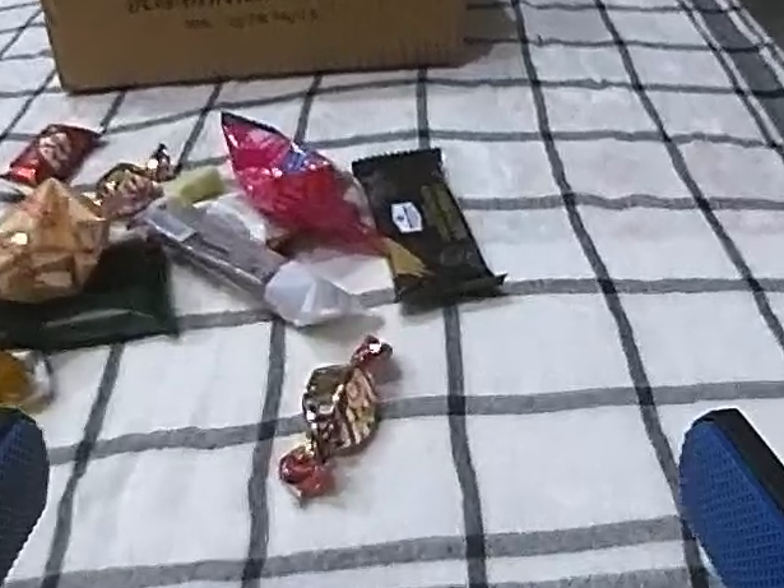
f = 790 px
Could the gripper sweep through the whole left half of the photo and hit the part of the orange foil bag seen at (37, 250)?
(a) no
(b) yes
b
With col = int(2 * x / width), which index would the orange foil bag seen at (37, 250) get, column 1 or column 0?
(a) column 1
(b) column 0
b
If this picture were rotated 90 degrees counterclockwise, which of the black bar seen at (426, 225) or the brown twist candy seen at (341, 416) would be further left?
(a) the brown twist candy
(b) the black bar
b
